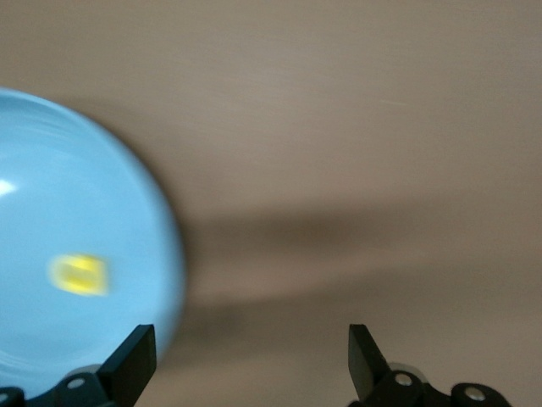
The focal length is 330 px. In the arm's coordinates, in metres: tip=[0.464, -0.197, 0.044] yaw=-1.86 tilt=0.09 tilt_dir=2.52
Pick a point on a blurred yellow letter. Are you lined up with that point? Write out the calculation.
Blurred yellow letter: at (80, 274)
Where the gripper would land: (260, 288)
Offset right in the image ≈ -0.114 m
Offset up in the image ≈ 0.013 m
Image right, in the arm's axes = (cos(yaw), sin(yaw)) = (cos(-1.86), sin(-1.86)) = (-0.285, -0.958)
Image up, in the arm's axes = (-sin(yaw), cos(yaw)) = (0.958, -0.285)
Move = offset right × image right + offset up × image up = -0.114 × (-0.285, -0.958) + 0.013 × (0.958, -0.285) = (0.045, 0.106) m
Goal = tip + move = (0.464, -0.197) + (0.045, 0.106) = (0.509, -0.091) m
Length of the move = √(0.045² + 0.106²) = 0.115 m
Lined up (within 0.02 m)? 0.115 ≥ 0.02, so no
